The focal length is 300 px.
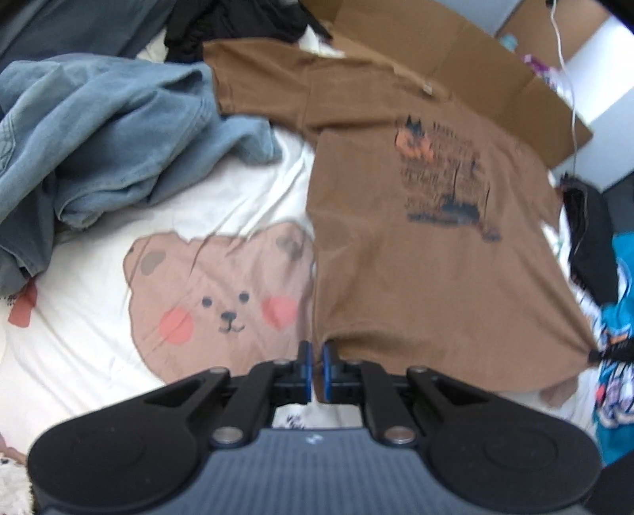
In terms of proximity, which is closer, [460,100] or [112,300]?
[112,300]

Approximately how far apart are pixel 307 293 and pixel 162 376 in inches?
6.85

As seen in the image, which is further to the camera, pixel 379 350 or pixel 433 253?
pixel 433 253

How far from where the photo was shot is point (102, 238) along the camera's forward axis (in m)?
0.272

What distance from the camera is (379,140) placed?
0.419 m

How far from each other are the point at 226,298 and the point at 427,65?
0.721m

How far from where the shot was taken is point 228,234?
1.033 feet

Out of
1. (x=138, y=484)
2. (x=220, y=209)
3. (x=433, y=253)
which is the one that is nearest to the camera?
(x=138, y=484)

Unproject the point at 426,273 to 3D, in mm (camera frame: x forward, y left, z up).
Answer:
(363, -144, 8)

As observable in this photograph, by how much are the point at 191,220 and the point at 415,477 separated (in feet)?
1.059

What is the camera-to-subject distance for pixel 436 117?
48.6cm

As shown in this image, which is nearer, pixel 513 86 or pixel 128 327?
pixel 128 327

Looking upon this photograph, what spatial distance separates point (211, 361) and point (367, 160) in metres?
0.333

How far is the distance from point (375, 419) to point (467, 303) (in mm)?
356

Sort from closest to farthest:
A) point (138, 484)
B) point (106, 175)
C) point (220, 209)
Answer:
point (138, 484)
point (106, 175)
point (220, 209)

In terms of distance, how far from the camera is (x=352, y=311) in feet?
1.050

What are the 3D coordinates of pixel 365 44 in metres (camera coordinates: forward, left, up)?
(0.568, -0.129, 0.596)

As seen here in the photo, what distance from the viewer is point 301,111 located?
386mm

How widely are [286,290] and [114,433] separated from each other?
26.2 cm

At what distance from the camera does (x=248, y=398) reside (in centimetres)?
7.5

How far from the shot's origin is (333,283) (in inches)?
12.40

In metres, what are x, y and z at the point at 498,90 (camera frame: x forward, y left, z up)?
(0.526, -0.466, 0.482)

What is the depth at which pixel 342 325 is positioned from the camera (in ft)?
1.022
